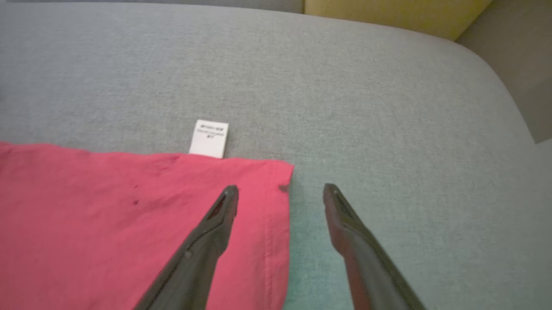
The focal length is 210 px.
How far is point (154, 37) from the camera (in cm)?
22.6
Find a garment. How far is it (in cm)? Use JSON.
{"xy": [129, 224], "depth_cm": 14.3}
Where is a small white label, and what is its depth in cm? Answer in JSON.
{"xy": [209, 139], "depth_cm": 18.1}
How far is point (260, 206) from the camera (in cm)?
15.3
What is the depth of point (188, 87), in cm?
20.1
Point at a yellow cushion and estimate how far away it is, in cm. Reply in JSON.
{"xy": [388, 17], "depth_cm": 36.5}
